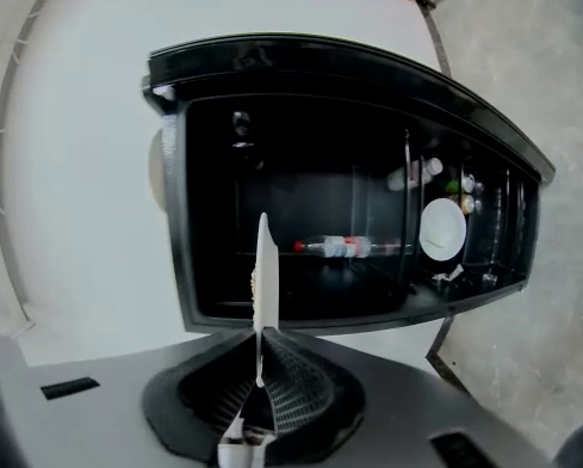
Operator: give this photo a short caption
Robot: gripper over an open container
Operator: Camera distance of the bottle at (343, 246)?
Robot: ~51.1 cm
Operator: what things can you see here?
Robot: there's a black open drawer or bin with bottles and a round white item inside, a thin white object at the gripper, and a pale floor.
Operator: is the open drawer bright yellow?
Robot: no, it's black.
